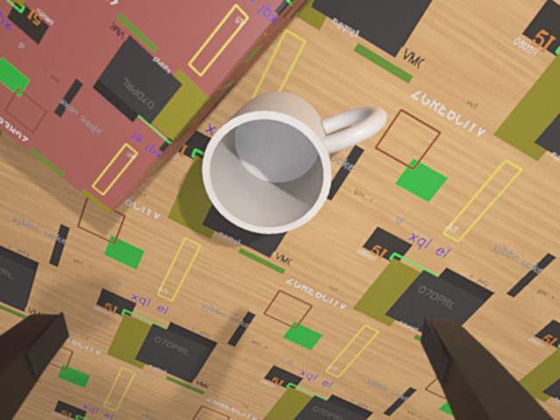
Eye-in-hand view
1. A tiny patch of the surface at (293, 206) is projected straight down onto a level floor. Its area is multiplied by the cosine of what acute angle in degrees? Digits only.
90
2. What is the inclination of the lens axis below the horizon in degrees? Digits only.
64
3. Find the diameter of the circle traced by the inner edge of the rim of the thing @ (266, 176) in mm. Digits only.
62
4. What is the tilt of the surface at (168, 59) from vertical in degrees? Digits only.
90
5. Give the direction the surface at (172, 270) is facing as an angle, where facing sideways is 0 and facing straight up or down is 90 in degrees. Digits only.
90
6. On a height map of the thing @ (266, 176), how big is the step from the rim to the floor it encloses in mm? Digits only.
71
